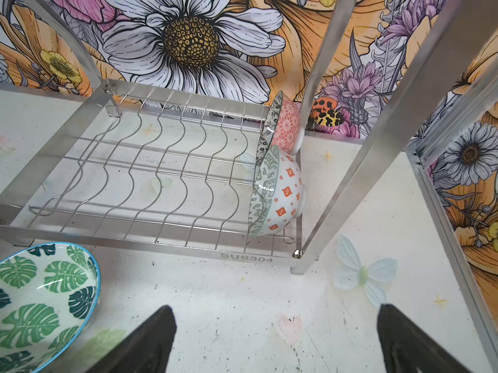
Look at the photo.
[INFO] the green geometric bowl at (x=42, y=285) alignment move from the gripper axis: 278 mm left, 113 mm down.
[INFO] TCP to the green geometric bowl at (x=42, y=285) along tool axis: 121 mm.
